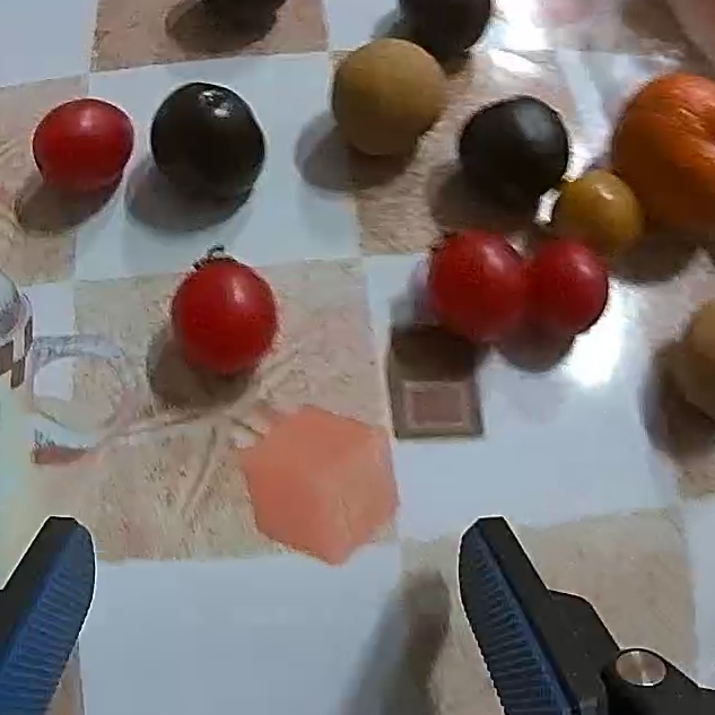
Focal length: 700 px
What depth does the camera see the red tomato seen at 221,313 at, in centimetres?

13.3 centimetres

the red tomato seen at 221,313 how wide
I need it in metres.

0.021 metres

